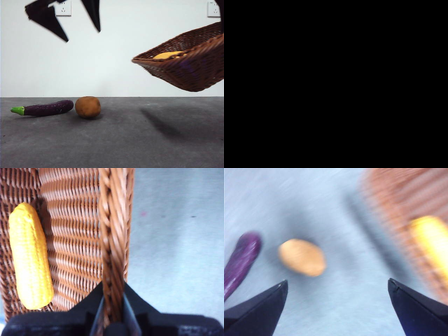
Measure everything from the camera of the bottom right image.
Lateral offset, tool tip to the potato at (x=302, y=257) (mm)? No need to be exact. 64 to the left
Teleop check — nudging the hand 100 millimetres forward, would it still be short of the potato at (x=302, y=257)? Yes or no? yes
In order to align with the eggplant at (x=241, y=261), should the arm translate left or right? left
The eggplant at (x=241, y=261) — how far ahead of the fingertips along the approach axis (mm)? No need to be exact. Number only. 150
